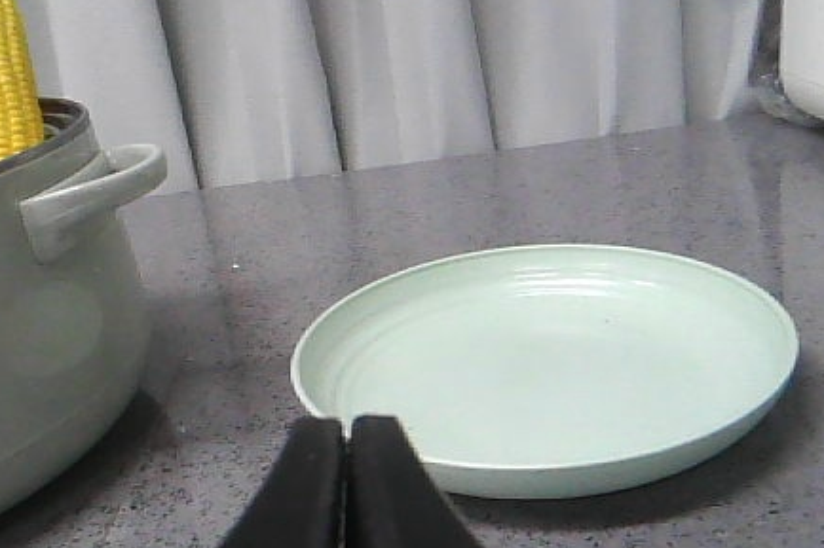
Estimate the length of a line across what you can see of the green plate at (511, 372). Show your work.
True span ≈ 18.6 cm
Edge pixels: (291, 372), (794, 372)
Span in pixels = 794 − 291 = 503 px
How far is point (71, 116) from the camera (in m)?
0.433
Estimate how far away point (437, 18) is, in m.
0.741
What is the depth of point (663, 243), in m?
0.533
